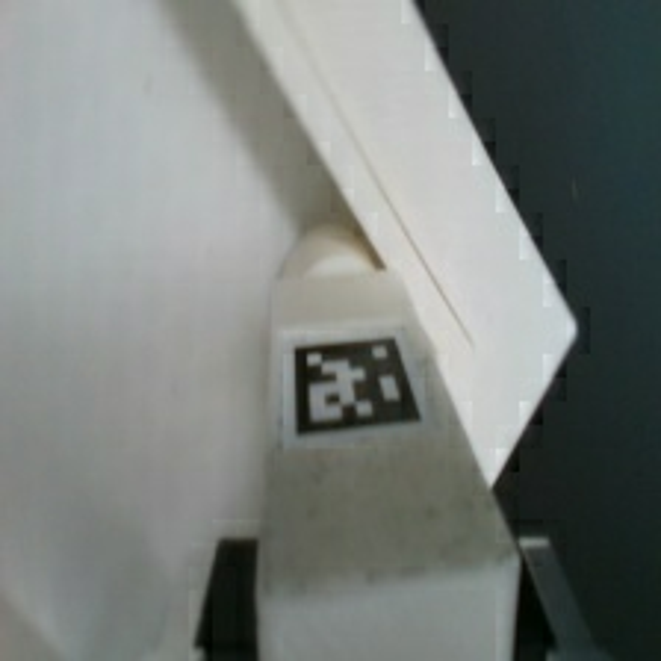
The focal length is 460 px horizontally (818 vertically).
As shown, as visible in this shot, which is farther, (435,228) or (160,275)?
(160,275)

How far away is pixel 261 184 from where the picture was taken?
0.134 meters

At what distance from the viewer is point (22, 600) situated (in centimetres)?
14.8

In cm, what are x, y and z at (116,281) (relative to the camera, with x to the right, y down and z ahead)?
(-6.3, -0.7, 13.4)

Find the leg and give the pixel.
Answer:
(361, 399)

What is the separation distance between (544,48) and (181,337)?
117mm

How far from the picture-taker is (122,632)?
15.3cm

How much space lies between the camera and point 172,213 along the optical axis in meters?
0.133

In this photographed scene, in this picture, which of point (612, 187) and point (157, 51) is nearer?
point (157, 51)

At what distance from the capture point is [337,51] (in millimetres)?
105

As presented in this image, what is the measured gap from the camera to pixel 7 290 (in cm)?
13.2

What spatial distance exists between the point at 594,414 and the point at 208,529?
0.432 ft

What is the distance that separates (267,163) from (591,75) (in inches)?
3.86

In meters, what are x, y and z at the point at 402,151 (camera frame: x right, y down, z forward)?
(0.016, -0.023, 0.110)

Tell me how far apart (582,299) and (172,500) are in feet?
0.448

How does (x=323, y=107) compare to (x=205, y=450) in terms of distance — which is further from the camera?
(x=205, y=450)

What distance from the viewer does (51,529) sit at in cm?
14.5

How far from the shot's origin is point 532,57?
138mm
